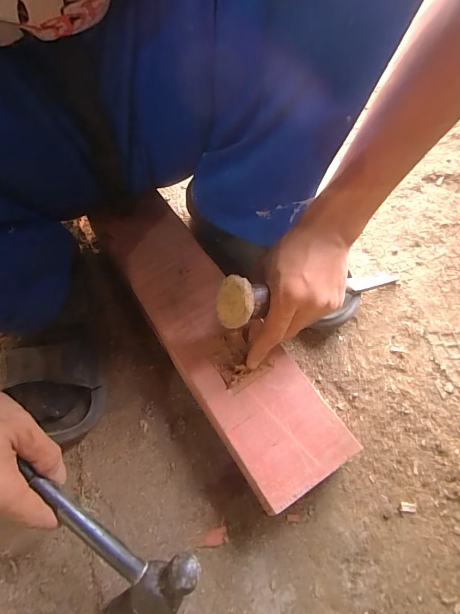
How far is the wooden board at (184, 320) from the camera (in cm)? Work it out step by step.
Edge pixels: (101, 215), (314, 487)
Real span ≈ 40.1 cm
Span in the image = √((314 - 101)² + (487 - 215)²) = 345 px
Focal length ≈ 360 px
Distance from the camera = focal length × real span / span in the image = 360 × 40.1 / 345 = 41.8 cm
